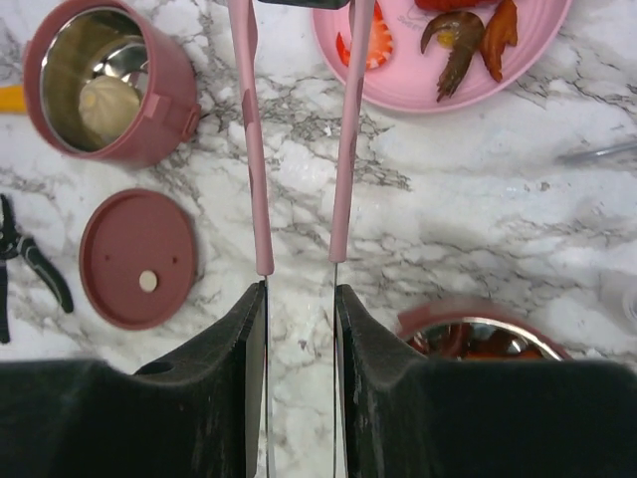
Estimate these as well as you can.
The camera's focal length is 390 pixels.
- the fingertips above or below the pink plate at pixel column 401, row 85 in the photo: Below.
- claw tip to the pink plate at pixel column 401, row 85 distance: 24.7 centimetres.
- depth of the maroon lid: 40.6 centimetres.
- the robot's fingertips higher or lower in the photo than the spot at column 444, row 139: Lower.
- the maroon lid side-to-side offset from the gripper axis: 18.5 centimetres left.
